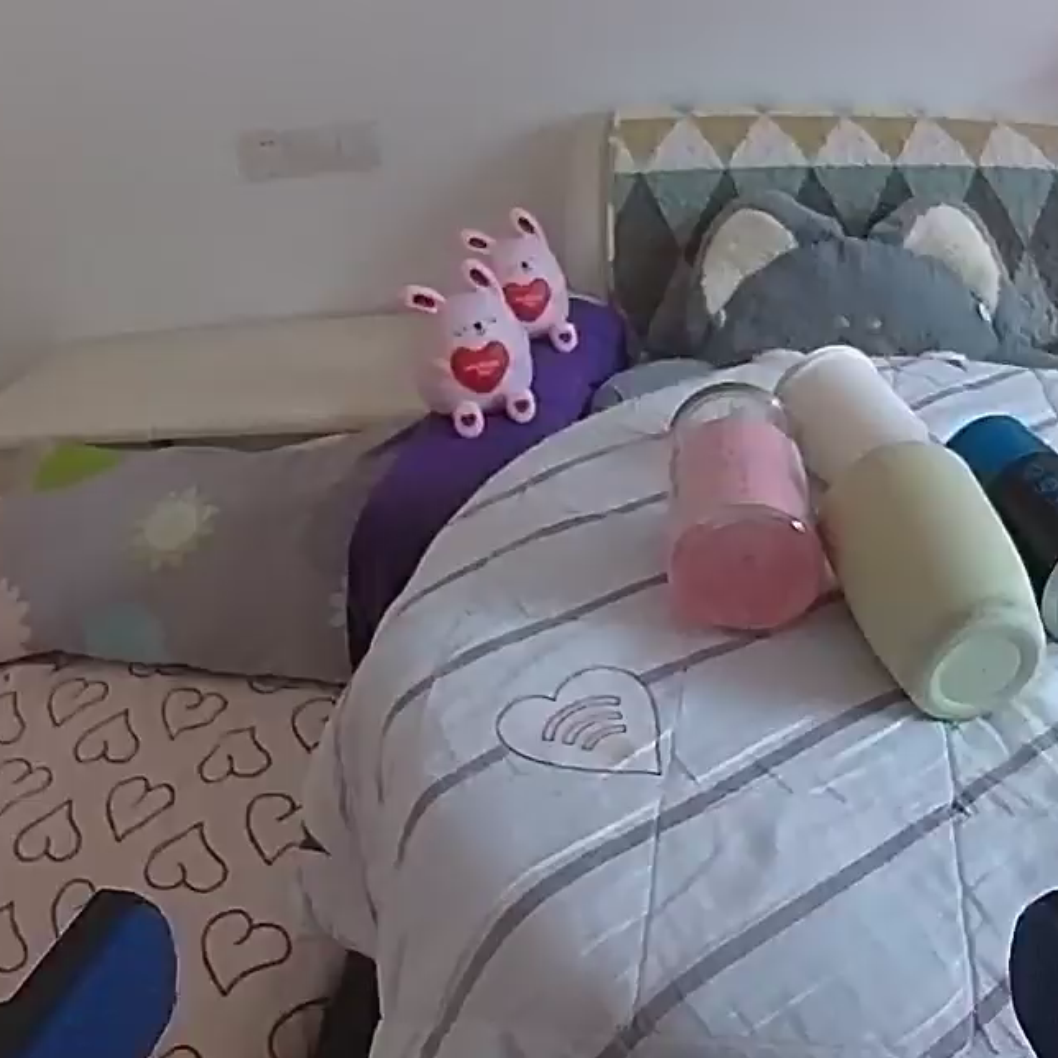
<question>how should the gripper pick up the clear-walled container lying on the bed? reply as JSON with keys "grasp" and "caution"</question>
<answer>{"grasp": "close the jaws gently across the sides of its body, then lift slowly", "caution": "it may be glass and could roll, so avoid squeezing hard or knocking the containers next to it"}</answer>
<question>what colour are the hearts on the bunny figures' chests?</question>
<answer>The hearts on their chests are red.</answer>
<question>Verify: width of the pink cup at 741,529 > 2 inches? Answer in JSON.</question>
<answer>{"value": true}</answer>
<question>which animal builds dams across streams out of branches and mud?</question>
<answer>Beavers build dams out of branches and mud.</answer>
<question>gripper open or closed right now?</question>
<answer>open, jaws wide apart</answer>
